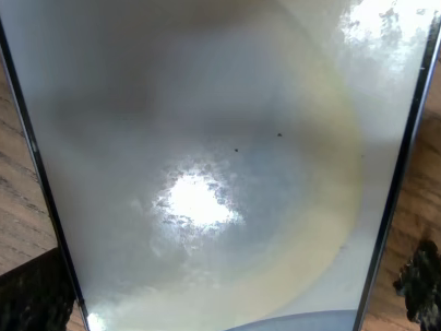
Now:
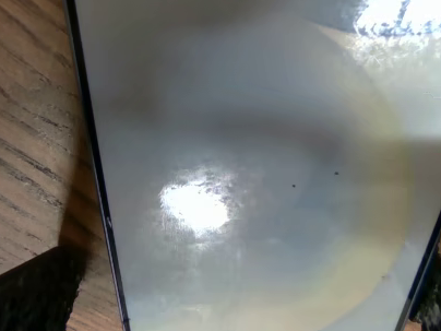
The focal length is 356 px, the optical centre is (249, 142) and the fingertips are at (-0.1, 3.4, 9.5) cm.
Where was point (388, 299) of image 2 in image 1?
[349, 271]
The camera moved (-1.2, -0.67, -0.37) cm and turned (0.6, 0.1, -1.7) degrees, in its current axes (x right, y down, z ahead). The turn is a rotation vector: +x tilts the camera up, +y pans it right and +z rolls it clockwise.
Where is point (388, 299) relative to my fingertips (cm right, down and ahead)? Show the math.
Same point in image 1: (349, 271)
Lens distortion: small
Without the rotation = (349, 271) rotated by (-0.6, -0.1, 1.7) degrees = (345, 278)
Disparity in x = 345 − 388 = -43 px
Pixels from centre = 345 − 249 = 96 px
Depth = (focal length × move right − pixels from centre × move ahead) ÷ disparity = (356 × (-1.2) − 96 × (-0.37)) ÷ (-43) = (-427.2 − (-35.52)) ÷ (-43) = -391.68 ÷ (-43) = 9.1 cm
Right of the camera = (x − centre x) × depth ÷ focal length = (388 − 249) × 9.1 ÷ 356 = 3.6 cm
Down from the camera = (y − centre y) × depth ÷ focal length = (299 − 142) × 9.1 ÷ 356 = 4.0 cm
From the fingertips = (right, down, depth) − fingertips = (3.6, 4.0, 9.1) − (-0.1, 3.4, 9.5) = (3.7, 0.6, -0.4) cm
Between the fingers? maybe
